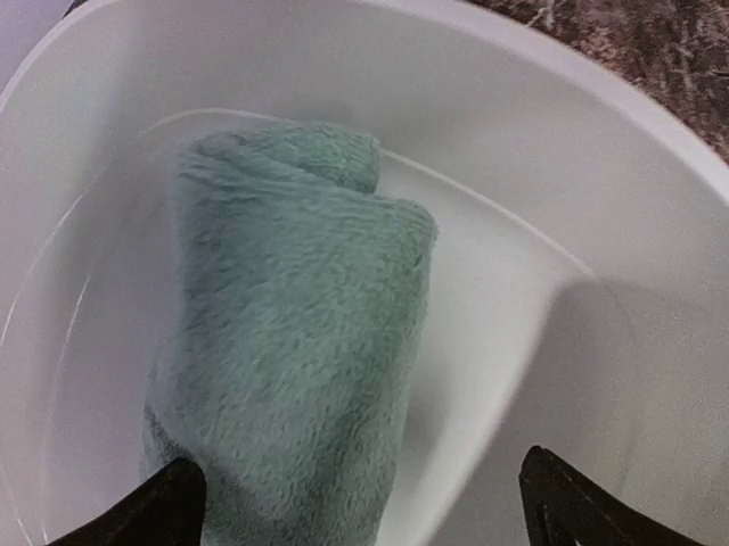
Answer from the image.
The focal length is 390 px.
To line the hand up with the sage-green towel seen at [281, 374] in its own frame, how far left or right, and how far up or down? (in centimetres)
It's 2.2cm left and 2.1cm up.
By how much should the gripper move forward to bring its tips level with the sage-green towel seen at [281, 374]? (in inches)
0.8in along the approach axis.
